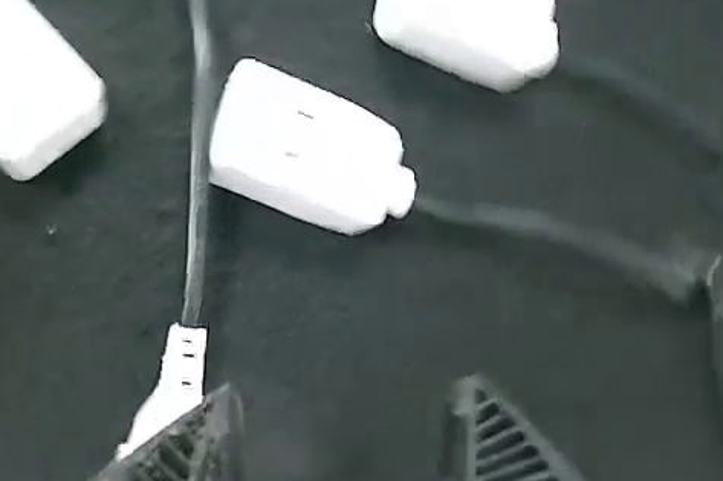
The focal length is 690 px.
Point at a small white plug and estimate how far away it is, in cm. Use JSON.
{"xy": [476, 16], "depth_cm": 19.8}
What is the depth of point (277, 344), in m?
0.20
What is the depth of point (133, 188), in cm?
18.8
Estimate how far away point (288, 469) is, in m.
0.19
